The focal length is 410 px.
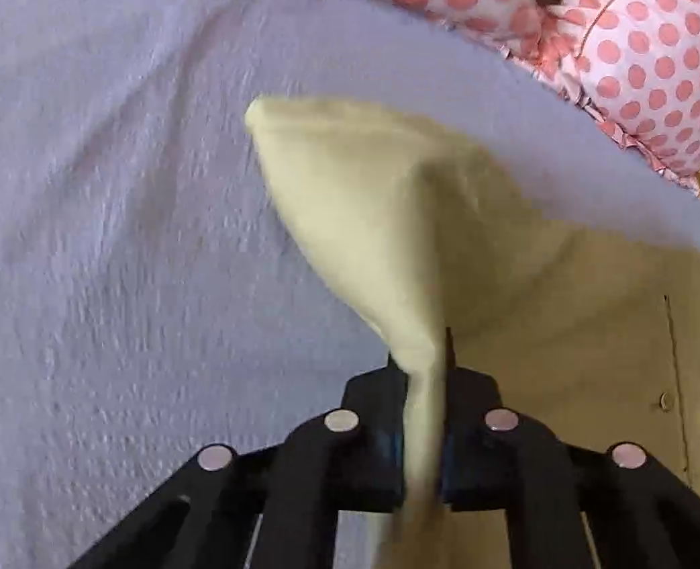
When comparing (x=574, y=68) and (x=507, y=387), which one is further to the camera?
(x=574, y=68)

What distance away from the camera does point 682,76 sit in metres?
0.318

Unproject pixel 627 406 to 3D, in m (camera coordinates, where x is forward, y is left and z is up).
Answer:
(0.171, -0.138, -0.068)

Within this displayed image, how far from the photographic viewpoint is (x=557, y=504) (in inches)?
2.06

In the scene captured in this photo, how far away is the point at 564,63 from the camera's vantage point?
1.168 ft

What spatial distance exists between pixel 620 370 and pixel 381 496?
0.559 ft

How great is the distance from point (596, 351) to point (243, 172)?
0.598 feet

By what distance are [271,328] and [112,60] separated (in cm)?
13.6

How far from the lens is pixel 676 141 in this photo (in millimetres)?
398

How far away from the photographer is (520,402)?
0.508ft

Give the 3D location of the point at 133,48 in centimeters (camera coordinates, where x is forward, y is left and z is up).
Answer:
(14.8, 10.5, 10.1)

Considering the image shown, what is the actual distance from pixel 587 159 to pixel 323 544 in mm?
375

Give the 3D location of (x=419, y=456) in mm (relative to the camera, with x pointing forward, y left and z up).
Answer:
(80, -13, -36)

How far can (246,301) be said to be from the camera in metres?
0.136

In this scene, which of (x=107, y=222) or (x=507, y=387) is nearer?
(x=107, y=222)

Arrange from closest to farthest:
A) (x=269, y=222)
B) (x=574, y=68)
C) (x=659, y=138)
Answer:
(x=269, y=222) → (x=574, y=68) → (x=659, y=138)

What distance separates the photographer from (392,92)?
0.216 metres

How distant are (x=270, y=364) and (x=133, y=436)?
0.051m

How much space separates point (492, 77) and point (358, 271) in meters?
0.263

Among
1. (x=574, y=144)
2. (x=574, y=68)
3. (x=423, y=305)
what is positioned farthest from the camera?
(x=574, y=68)

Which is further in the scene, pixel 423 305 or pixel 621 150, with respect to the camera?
pixel 621 150

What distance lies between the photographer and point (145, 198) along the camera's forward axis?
131mm

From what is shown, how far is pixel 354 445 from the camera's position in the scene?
78mm
